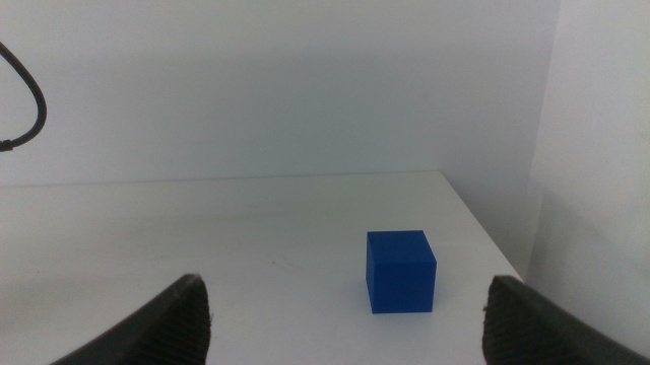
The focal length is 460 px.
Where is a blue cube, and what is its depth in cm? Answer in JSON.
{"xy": [400, 271], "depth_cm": 36.3}
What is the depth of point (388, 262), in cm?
36.1
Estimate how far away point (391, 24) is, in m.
0.588
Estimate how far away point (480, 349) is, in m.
0.344
